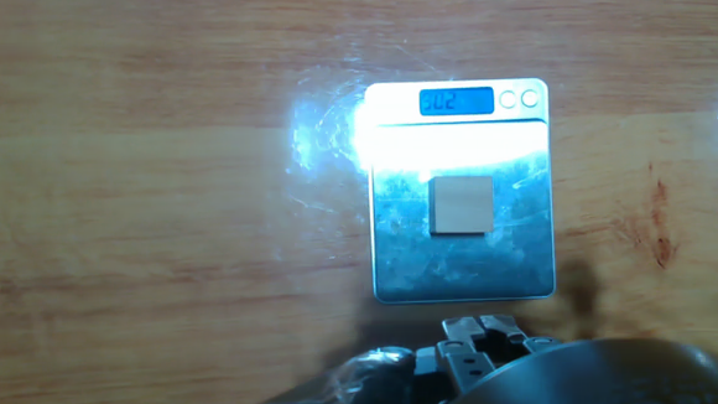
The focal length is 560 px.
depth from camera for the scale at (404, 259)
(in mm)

Around 318 mm

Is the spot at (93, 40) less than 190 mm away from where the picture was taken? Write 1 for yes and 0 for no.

0

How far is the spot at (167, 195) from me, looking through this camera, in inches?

Around 13.2 in

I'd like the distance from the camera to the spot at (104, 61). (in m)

Around 0.336 m

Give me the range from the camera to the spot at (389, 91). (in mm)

Around 324 mm

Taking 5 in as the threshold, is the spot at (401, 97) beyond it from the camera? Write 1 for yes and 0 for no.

1

